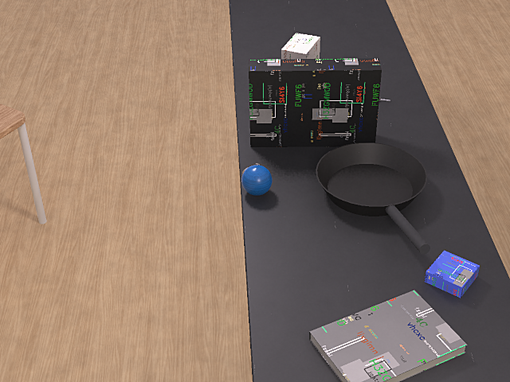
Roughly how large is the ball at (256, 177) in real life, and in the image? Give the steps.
True size ~ 6.5 cm
Edge pixels: (256, 165), (256, 195)
Size in pixels = 195 - 165 = 30 px
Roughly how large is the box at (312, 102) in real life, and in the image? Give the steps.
True size ~ 29.5 cm
Edge pixels: (249, 103), (379, 102)
Size in pixels = sqrt((379 - 249)**2 + (103 - 102)**2) = 130 px
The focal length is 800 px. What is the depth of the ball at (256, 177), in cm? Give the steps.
Depth = focal length * true size / size in pixels = 800 * 6.5 / 30 = 173.3 cm
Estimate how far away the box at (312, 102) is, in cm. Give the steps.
Depth = focal length * true size / size in pixels = 800 * 29.5 / 130 = 181.5 cm
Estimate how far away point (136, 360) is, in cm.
243.1
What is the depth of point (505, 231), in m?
2.886
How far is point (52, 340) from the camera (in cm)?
250.4
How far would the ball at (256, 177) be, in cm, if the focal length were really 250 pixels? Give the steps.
Depth = focal length * true size / size in pixels = 250 * 6.5 / 30 = 54.2 cm
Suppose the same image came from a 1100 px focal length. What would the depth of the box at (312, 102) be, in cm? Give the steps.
Depth = focal length * true size / size in pixels = 1100 * 29.5 / 130 = 249.6 cm
